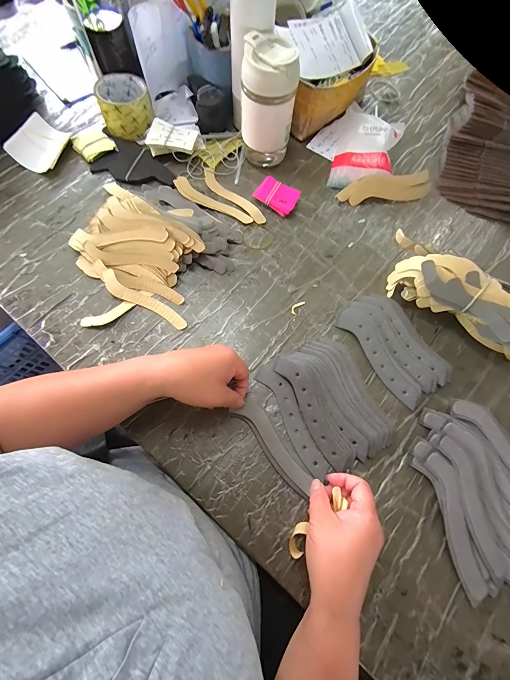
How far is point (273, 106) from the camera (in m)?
0.439
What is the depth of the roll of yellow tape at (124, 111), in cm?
52.4
